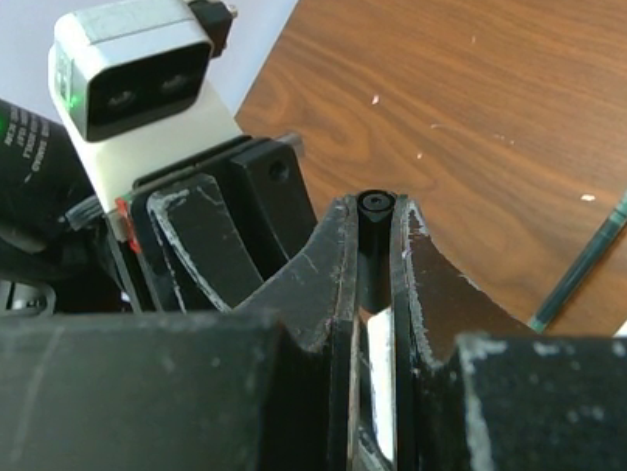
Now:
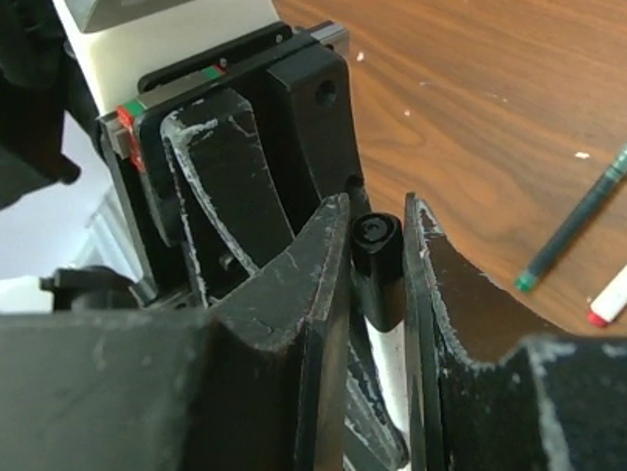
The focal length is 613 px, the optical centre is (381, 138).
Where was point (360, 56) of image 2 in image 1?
[375, 100]
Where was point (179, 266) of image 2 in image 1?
hidden
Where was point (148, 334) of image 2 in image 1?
on the gripper
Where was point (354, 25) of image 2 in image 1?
[370, 69]
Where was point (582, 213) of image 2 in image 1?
[588, 259]
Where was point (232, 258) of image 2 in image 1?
hidden
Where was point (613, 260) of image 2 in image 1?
[620, 307]
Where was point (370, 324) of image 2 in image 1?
hidden
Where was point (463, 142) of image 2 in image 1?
[472, 185]
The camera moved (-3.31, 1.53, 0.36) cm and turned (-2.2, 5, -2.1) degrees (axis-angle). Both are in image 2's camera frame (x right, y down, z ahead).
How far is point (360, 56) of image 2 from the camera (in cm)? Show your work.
Same point in image 1: (375, 100)
Lens distortion: small
With the camera's turn undone = (375, 100) rotated by (2.2, -5, 2.1) degrees = (323, 75)
Parallax in x = 323 - 360 = -37 px
Pixels from centre = 323 - 381 = -58 px
Depth = (focal length * move right - pixels from centre * move ahead) / parallax = (613 * (-3.31) - (-58) * 0.36) / (-37) = (-2029.03 - (-20.88)) / (-37) = -2008.15 / (-37) = 54.3 cm
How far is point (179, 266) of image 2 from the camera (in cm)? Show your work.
Same point in image 1: hidden, so can't triangulate
Estimated depth ≈ 20.4 cm
